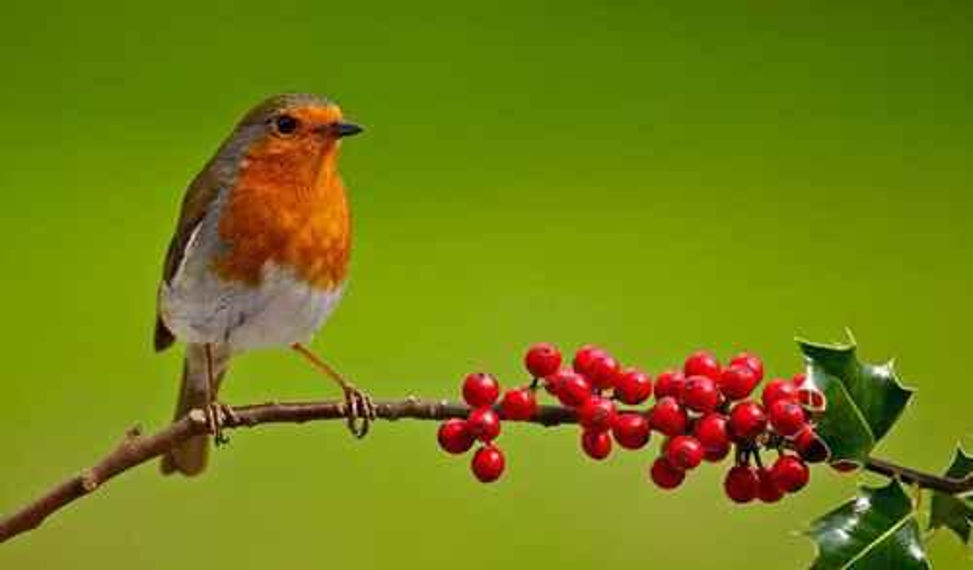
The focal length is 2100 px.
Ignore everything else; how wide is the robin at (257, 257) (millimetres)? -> 66 mm
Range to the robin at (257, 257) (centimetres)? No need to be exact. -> 79 cm
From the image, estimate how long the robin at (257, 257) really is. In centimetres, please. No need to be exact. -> 15 cm
